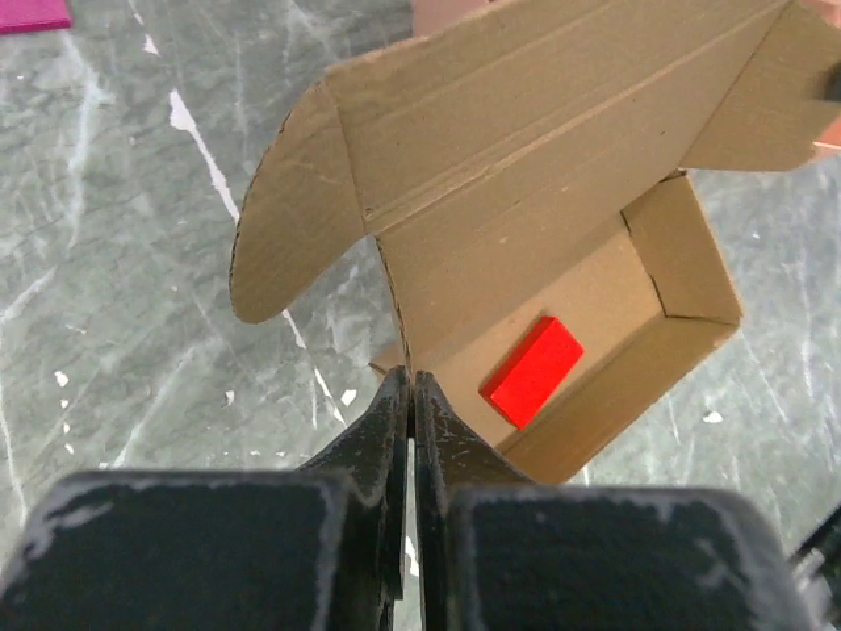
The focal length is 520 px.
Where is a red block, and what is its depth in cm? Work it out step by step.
Pixel: (547, 354)
Endpoints: (499, 411), (568, 332)
Size in pixels = sqrt((568 - 499)^2 + (411 - 332)^2) = 105 px
Real size ≈ 6.0 cm
Distance from the camera = focal length * real size / size in pixels = 520 * 6.0 / 105 = 29.7 cm
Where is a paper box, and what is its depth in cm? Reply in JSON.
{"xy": [509, 150], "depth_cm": 14.4}
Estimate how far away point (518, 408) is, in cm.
27.7
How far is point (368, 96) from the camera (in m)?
0.099
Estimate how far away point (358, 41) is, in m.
0.290
